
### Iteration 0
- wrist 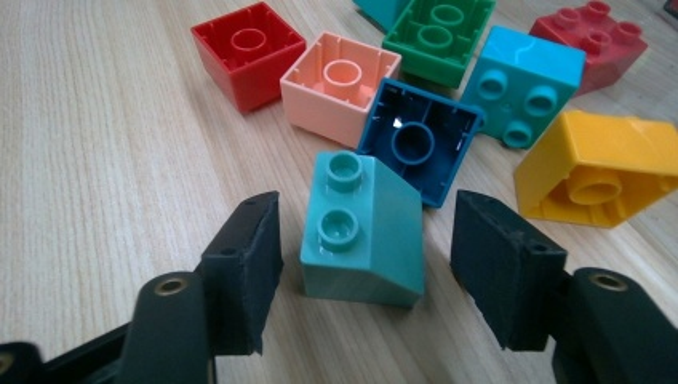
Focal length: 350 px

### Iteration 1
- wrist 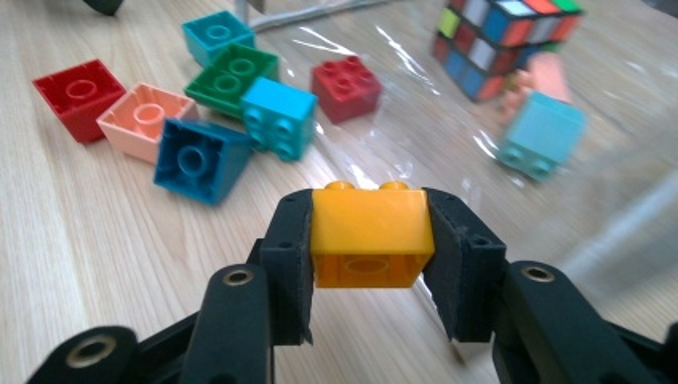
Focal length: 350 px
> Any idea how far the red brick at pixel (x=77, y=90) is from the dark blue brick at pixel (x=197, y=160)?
Around 7.5 centimeters, point to point.
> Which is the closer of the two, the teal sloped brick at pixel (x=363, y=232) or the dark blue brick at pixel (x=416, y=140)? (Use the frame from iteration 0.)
The teal sloped brick is nearer.
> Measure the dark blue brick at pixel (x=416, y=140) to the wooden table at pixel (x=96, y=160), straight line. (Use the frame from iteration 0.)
Roughly 11.4 centimeters in a straight line.
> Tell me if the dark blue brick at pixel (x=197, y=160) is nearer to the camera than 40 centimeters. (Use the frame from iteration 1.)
yes
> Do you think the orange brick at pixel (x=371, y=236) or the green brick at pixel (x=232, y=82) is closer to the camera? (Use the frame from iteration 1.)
Closer: the orange brick
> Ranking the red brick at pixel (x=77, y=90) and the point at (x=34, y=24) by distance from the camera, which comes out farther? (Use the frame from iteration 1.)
The point at (x=34, y=24), it's more distant.
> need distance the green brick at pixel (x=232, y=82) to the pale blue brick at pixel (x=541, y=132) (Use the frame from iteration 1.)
Roughly 16.7 centimeters in a straight line.
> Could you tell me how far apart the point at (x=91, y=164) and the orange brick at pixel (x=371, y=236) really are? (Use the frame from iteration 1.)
The distance is about 15.9 centimeters.
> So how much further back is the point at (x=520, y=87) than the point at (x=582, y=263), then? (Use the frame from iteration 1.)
Just about 3.8 centimeters.
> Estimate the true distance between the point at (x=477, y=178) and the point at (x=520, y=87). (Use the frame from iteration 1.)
approx 6.5 centimeters
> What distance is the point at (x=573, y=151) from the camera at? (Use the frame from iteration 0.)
It's 9.3 centimeters away.
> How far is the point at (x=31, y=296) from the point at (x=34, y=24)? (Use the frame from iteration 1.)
Best guess: 19.3 centimeters.
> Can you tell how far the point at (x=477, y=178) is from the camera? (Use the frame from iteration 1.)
19.6 centimeters from the camera.
